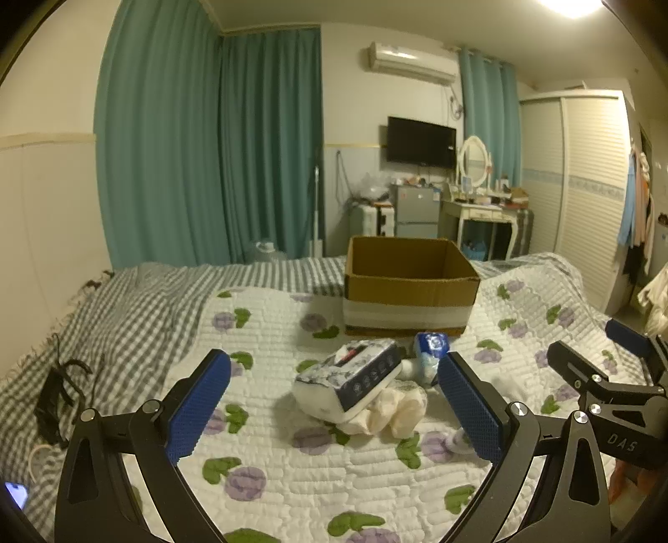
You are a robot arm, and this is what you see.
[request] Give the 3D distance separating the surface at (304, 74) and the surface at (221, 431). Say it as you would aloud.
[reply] Two thousand four hundred ninety millimetres
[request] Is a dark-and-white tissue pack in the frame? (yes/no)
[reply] Yes
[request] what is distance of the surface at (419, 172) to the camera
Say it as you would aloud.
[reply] Two thousand one hundred four millimetres
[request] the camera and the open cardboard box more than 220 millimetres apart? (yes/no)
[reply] Yes
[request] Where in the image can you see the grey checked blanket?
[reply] (138, 301)
